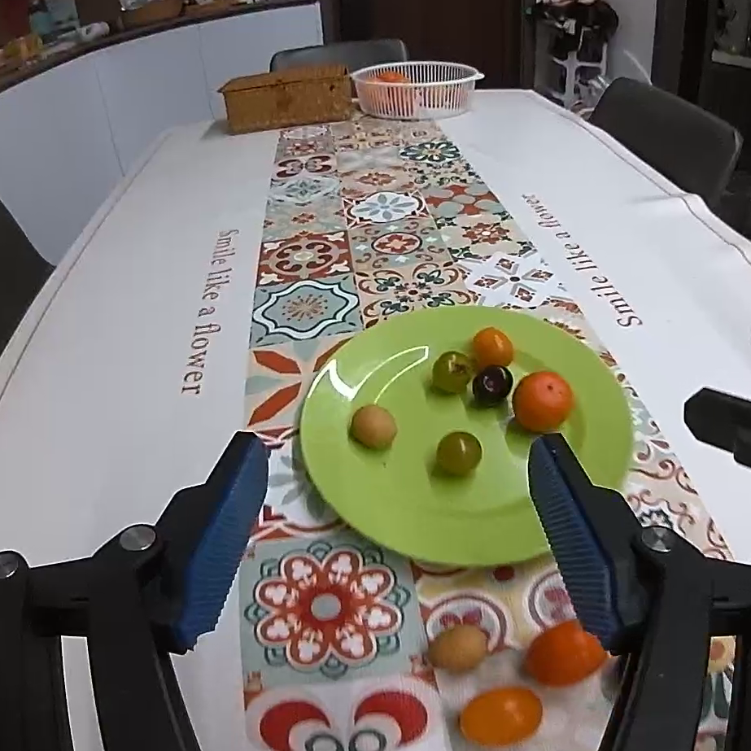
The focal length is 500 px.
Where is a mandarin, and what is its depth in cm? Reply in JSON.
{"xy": [542, 400], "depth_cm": 30.4}
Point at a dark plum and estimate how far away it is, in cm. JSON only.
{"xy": [492, 386], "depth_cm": 32.7}
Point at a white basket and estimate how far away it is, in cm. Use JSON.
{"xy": [416, 85], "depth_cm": 84.9}
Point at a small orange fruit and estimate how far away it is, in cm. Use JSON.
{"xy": [492, 347], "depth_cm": 35.2}
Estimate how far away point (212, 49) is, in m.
1.589
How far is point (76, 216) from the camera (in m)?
1.328
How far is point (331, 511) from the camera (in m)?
0.285
